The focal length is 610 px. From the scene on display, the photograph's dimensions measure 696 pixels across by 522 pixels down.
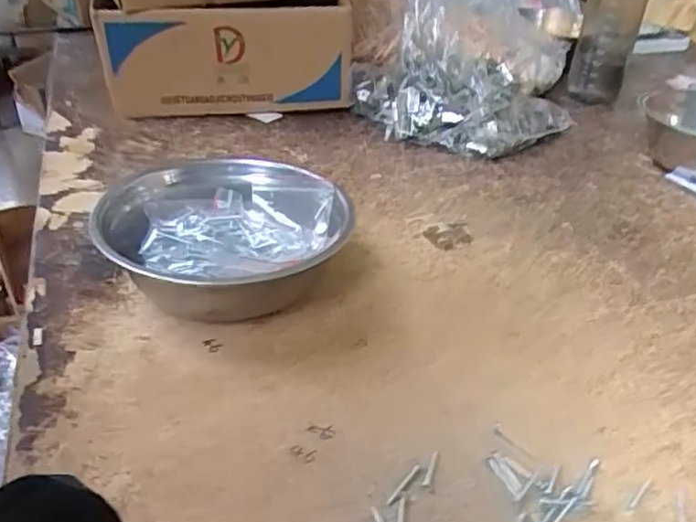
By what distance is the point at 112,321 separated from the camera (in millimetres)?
477

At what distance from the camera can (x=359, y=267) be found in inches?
22.06

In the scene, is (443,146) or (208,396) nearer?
(208,396)

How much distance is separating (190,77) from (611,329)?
584 millimetres

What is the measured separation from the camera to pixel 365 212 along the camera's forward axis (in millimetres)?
649

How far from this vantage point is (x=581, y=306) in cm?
52.5

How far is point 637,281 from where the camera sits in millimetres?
557

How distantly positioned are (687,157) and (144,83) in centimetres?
67.5

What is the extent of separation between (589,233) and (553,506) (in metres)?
0.353

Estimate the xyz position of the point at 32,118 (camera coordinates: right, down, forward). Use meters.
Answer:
(-1.252, -0.560, 2.508)

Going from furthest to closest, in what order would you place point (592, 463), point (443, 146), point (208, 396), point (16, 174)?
1. point (16, 174)
2. point (443, 146)
3. point (208, 396)
4. point (592, 463)

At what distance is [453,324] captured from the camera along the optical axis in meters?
0.491

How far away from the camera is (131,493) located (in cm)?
34.9

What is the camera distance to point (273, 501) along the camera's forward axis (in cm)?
34.8

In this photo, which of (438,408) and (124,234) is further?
(124,234)

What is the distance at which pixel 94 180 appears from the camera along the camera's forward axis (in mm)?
662

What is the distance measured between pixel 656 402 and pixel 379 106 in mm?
554

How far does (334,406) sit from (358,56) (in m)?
0.622

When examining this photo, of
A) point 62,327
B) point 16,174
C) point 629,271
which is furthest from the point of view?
point 16,174

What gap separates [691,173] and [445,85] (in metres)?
0.310

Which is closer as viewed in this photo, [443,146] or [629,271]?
[629,271]

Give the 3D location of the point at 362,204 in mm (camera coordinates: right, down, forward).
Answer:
(16, -60, 661)

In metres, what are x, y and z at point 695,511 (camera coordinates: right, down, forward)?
(0.209, 0.151, 0.352)
